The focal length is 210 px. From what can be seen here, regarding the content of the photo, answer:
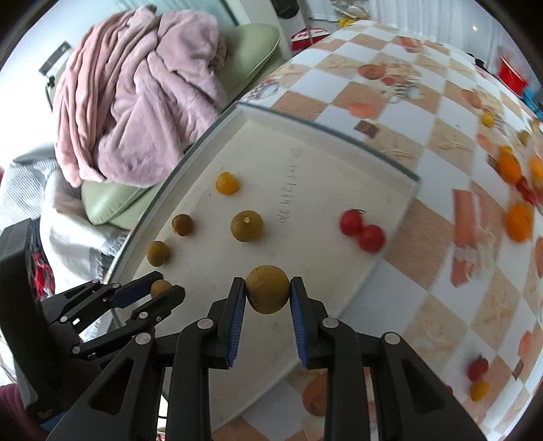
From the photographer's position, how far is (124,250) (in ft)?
0.678

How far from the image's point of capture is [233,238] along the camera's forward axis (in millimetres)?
194

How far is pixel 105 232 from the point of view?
56.4 cm

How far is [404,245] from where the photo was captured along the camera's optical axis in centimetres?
14.6

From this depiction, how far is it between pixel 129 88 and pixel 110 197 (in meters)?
0.337

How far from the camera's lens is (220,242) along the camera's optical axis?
0.650 feet

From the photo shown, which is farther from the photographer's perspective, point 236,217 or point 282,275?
point 236,217

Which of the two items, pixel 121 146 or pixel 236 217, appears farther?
pixel 121 146

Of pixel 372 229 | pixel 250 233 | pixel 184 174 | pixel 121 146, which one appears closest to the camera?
pixel 372 229

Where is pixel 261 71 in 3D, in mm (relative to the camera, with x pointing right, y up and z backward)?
(-17, 583, -598)

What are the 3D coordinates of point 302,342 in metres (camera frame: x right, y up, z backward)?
(0.014, -0.042, -0.070)

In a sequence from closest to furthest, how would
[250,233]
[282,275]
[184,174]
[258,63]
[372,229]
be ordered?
1. [282,275]
2. [372,229]
3. [250,233]
4. [184,174]
5. [258,63]

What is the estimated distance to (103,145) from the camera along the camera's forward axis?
0.411 meters

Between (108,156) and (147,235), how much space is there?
15.55 inches

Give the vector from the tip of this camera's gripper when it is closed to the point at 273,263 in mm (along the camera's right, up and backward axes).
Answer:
(5, 9, -46)

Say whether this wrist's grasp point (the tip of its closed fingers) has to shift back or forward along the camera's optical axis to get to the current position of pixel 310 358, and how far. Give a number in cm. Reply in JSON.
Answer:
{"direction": "back", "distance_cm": 6.8}

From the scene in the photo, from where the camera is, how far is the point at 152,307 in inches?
5.42

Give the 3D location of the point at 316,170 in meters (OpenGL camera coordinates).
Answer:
(0.048, 0.058, -0.187)

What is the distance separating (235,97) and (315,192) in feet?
2.016

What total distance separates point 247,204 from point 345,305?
5.01 inches

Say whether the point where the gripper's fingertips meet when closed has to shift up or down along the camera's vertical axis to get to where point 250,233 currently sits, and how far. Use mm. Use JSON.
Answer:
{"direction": "up", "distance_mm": 35}

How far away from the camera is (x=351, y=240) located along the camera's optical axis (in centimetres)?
16.0

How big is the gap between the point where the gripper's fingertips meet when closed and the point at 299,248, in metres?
0.055

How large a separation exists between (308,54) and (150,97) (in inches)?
14.80

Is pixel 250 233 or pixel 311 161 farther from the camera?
pixel 311 161

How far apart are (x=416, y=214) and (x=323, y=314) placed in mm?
135

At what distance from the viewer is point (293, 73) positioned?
245mm
